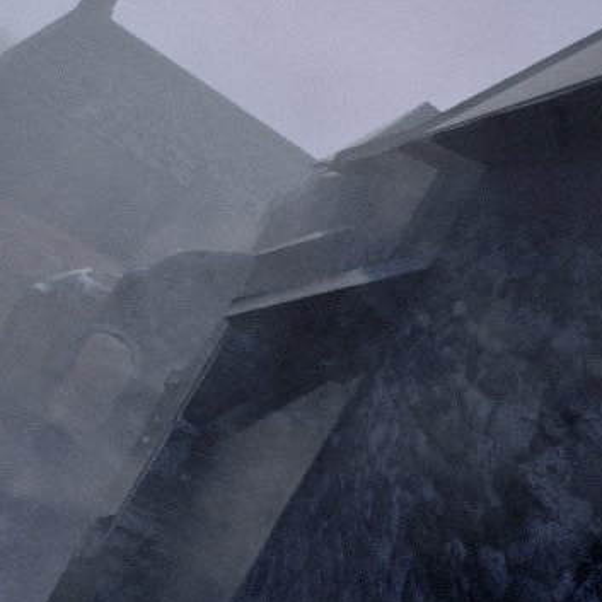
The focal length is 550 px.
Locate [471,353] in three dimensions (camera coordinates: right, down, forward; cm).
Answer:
(97, 30, 296)

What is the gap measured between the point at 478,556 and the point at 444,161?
151 inches

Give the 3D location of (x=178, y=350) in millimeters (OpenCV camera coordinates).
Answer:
(-2617, 1125, 12370)

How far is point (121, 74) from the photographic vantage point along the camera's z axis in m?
36.9

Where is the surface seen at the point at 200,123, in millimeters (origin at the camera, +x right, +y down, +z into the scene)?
(-6300, -11474, 37741)

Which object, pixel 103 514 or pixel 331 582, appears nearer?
pixel 331 582

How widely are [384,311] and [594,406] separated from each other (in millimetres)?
2515

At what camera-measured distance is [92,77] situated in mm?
35722

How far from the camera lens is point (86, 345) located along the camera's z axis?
13.2m

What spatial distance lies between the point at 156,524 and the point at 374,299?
2.66 metres

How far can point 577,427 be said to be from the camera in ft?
6.29

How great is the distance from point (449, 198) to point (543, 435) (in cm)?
315

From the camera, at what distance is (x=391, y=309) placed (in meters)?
4.36

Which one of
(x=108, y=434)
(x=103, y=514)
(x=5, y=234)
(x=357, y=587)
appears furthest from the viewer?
(x=5, y=234)

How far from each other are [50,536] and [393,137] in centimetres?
1029

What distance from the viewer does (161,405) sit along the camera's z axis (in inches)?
356

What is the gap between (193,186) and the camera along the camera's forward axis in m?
34.9

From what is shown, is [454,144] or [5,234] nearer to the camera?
[454,144]

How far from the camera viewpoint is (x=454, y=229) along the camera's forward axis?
4.29 meters

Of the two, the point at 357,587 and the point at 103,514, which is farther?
the point at 103,514

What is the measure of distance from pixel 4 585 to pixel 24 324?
5.58 meters

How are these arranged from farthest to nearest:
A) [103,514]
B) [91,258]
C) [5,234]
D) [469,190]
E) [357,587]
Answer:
1. [91,258]
2. [5,234]
3. [103,514]
4. [469,190]
5. [357,587]

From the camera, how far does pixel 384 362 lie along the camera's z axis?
4.14m
